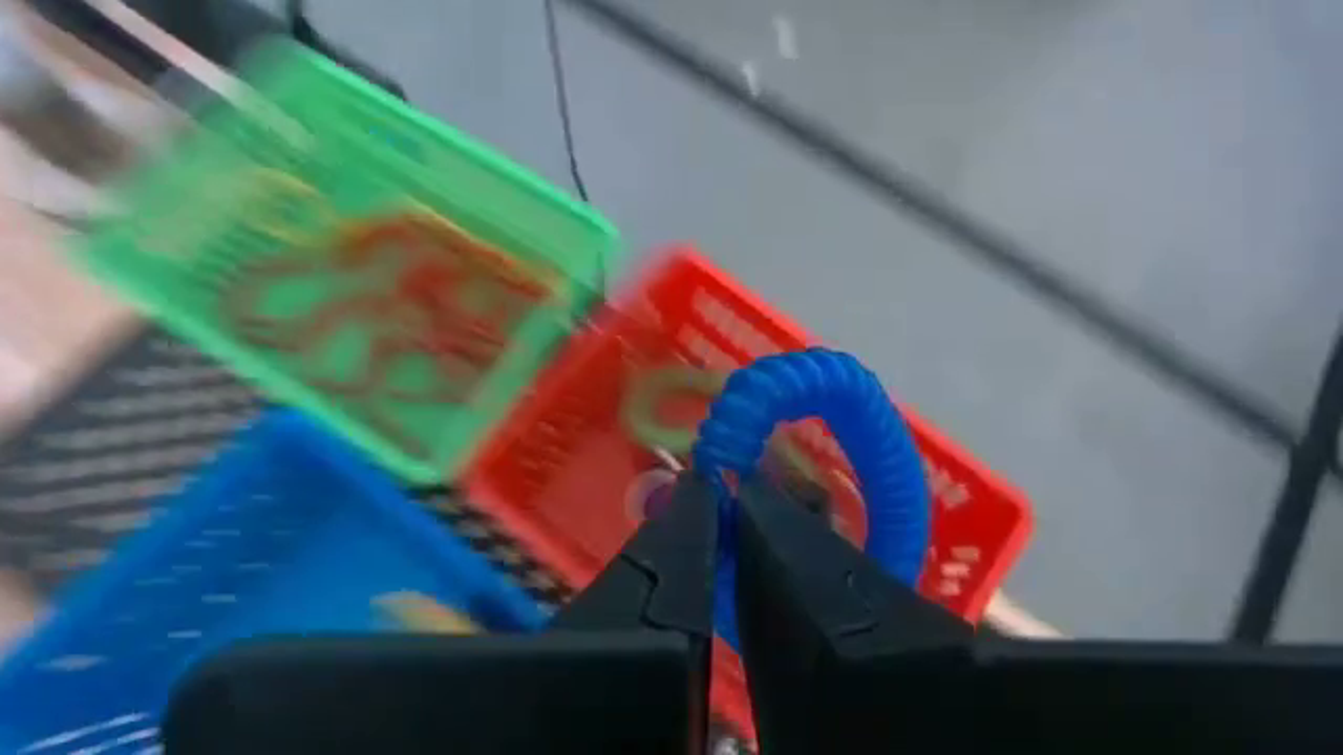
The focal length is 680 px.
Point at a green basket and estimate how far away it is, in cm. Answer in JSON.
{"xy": [305, 158], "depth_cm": 27.9}
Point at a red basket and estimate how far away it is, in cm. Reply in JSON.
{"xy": [561, 470], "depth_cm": 26.6}
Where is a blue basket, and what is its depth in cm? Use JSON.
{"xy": [290, 535], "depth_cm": 24.0}
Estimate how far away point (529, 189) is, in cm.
25.1
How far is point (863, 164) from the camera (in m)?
1.575
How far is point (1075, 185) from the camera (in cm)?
160.7
